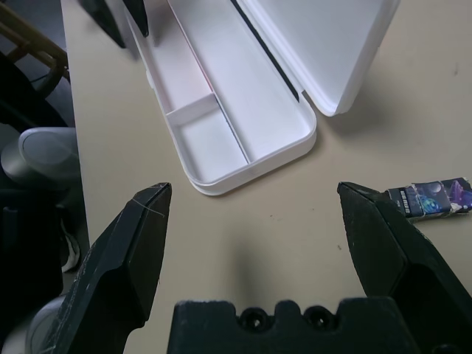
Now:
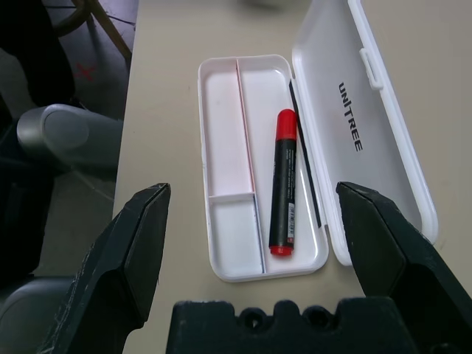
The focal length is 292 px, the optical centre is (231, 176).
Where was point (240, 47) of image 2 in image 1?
out of view
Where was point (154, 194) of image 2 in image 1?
on the gripper
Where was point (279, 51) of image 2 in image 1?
out of view
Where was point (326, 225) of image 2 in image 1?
[303, 91]
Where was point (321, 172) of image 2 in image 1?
[279, 44]
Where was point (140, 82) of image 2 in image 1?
[79, 53]
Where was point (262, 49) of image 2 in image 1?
out of view
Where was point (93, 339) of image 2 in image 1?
on the gripper
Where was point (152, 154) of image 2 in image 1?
[105, 108]
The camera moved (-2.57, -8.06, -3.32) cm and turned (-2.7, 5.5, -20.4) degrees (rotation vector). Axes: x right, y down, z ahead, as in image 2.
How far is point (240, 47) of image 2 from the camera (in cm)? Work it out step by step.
Same point in image 1: out of view, so can't triangulate
Estimated depth ~ 29.3 cm
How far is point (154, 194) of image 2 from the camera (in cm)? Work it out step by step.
Same point in image 1: it moves with the camera, so can't triangulate
Estimated depth ~ 10.6 cm
